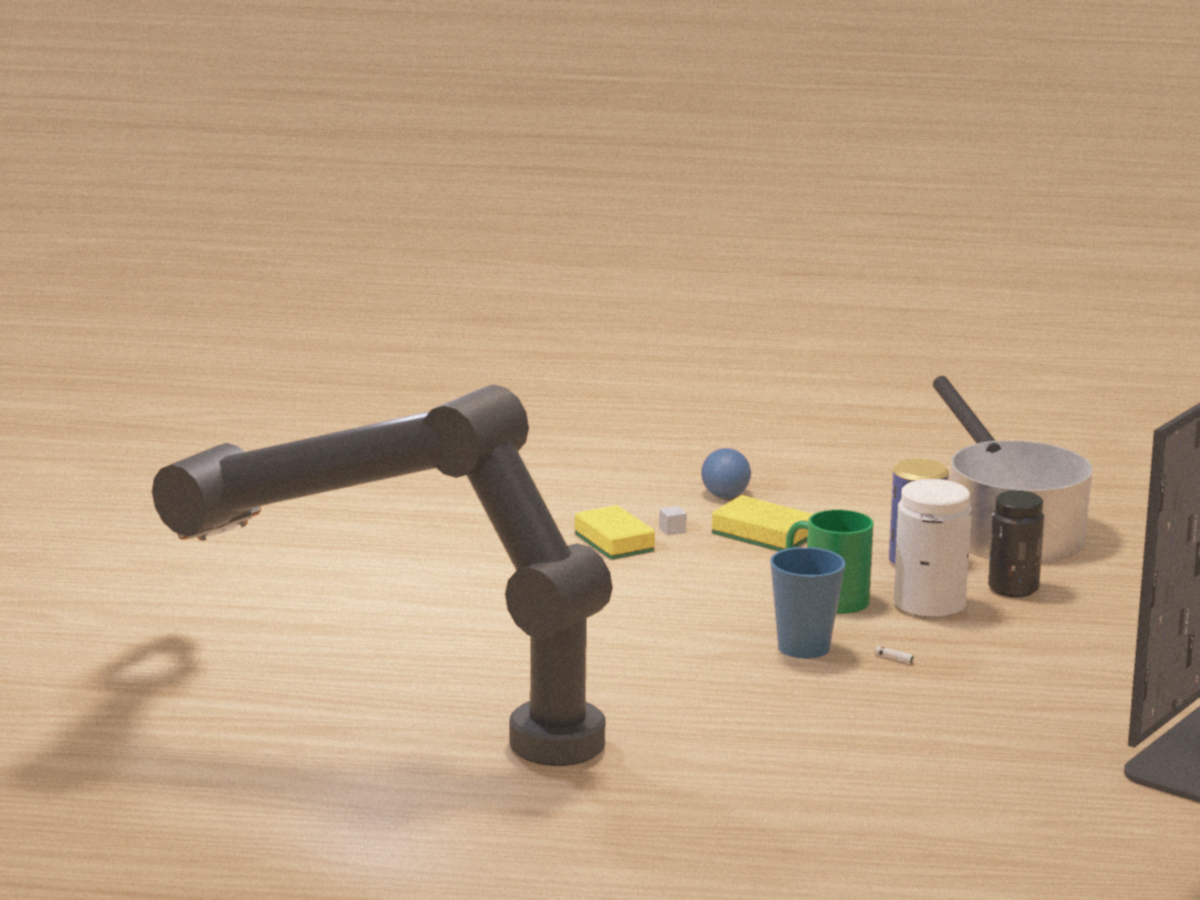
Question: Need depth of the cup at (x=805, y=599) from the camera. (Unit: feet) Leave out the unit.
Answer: 11.1

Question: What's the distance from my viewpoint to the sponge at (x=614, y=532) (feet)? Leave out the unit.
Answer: 12.1

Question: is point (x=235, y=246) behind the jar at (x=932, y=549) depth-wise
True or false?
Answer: true

